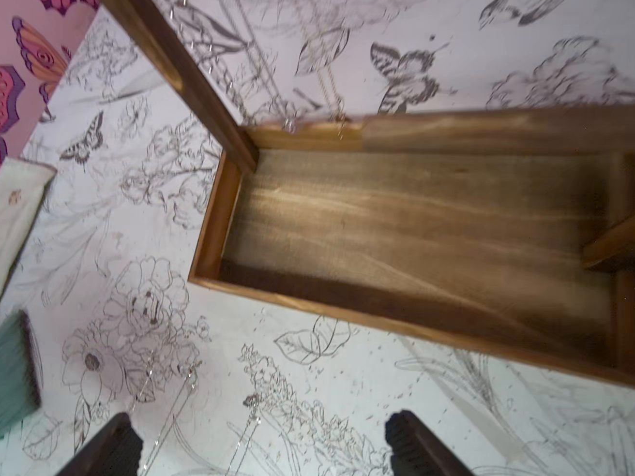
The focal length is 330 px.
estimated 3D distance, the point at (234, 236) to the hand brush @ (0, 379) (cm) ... 32.8
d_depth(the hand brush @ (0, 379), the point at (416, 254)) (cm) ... 4.5
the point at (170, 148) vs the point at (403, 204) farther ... point at (170, 148)
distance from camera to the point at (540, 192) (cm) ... 27.1
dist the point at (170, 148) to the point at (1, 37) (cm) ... 38.4
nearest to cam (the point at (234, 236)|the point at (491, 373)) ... point at (491, 373)
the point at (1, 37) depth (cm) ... 44.4
